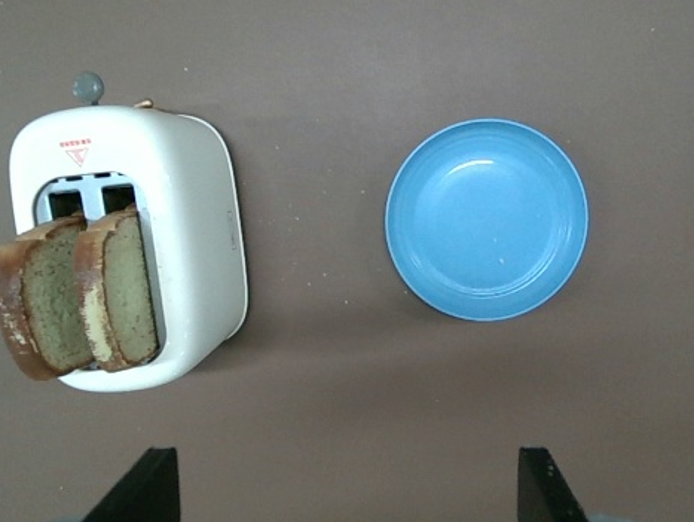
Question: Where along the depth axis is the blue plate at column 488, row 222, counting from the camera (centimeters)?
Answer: 57.0 cm

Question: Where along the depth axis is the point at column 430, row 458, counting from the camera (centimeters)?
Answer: 62.2 cm

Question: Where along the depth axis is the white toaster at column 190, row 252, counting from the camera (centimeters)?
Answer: 46.1 cm

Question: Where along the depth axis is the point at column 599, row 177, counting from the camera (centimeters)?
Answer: 56.0 cm

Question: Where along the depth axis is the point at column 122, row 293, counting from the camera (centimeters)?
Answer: 40.4 cm

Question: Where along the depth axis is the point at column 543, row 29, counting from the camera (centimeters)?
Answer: 54.4 cm

